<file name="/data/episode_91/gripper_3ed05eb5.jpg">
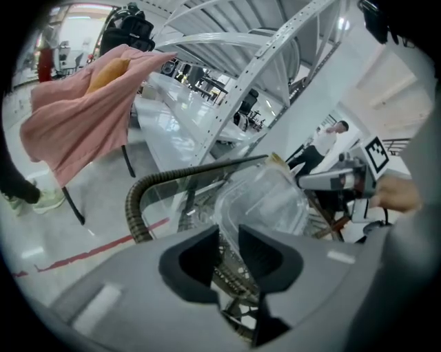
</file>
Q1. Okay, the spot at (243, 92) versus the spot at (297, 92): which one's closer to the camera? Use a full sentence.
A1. Between the spot at (243, 92) and the spot at (297, 92), the one that comes first in depth is the spot at (243, 92).

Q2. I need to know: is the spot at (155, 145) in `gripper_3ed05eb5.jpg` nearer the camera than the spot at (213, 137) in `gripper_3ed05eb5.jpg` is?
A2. no

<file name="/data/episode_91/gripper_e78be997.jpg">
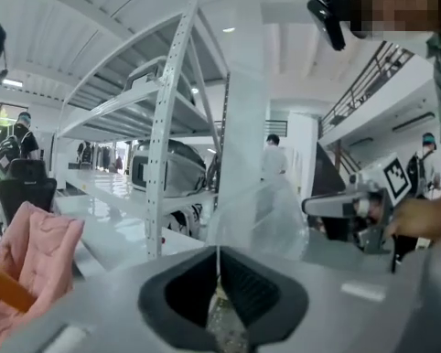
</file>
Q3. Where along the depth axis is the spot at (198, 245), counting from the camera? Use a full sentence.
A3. The camera sees the spot at (198, 245) at a depth of 85.8 cm.

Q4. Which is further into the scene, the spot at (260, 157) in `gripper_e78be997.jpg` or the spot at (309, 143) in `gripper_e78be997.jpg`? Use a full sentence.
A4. Of the spot at (260, 157) in `gripper_e78be997.jpg` and the spot at (309, 143) in `gripper_e78be997.jpg`, the more distant from the viewpoint is the spot at (309, 143) in `gripper_e78be997.jpg`.

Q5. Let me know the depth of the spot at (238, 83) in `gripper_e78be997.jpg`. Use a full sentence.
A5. From the lens, the spot at (238, 83) in `gripper_e78be997.jpg` is about 77.8 cm away.

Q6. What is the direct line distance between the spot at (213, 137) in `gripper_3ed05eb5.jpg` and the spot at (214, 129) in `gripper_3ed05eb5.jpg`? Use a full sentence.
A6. A straight line from the spot at (213, 137) in `gripper_3ed05eb5.jpg` to the spot at (214, 129) in `gripper_3ed05eb5.jpg` would be 2.7 cm long.

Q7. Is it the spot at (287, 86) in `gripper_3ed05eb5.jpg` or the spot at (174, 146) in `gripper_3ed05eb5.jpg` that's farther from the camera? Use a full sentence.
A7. Given the spot at (287, 86) in `gripper_3ed05eb5.jpg` and the spot at (174, 146) in `gripper_3ed05eb5.jpg`, the farther one from the lens is the spot at (174, 146) in `gripper_3ed05eb5.jpg`.

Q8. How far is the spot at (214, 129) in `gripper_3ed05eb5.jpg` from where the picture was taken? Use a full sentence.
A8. Measured from the camera, the spot at (214, 129) in `gripper_3ed05eb5.jpg` is 34.4 cm away.

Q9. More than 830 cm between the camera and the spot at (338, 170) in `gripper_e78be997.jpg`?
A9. no

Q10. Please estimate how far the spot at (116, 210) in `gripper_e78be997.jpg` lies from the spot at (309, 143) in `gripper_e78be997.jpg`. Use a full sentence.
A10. A string stretched from the spot at (116, 210) in `gripper_e78be997.jpg` to the spot at (309, 143) in `gripper_e78be997.jpg` would measure 324.7 cm.

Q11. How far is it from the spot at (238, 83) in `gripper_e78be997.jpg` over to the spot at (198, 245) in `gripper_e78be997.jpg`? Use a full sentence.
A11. The straight-line distance between the spot at (238, 83) in `gripper_e78be997.jpg` and the spot at (198, 245) in `gripper_e78be997.jpg` is 108.4 cm.

